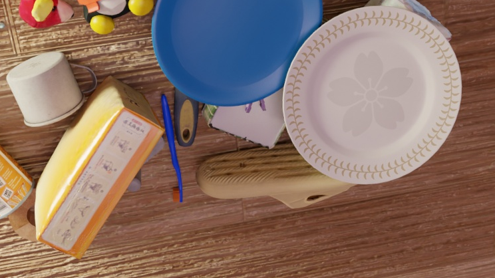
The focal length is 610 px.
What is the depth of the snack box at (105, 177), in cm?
79.0
